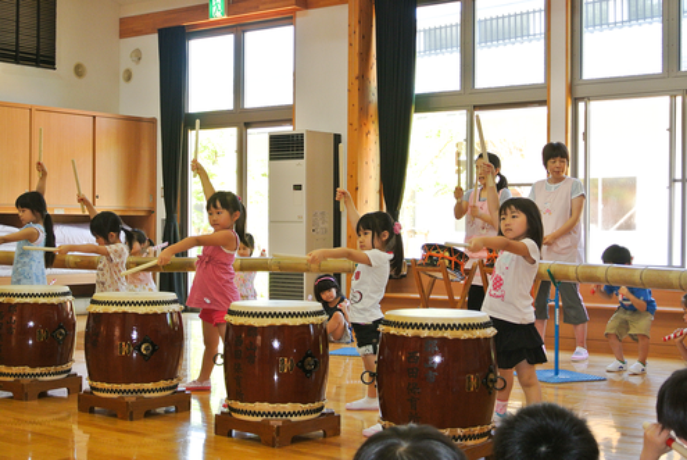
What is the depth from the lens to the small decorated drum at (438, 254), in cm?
504.3
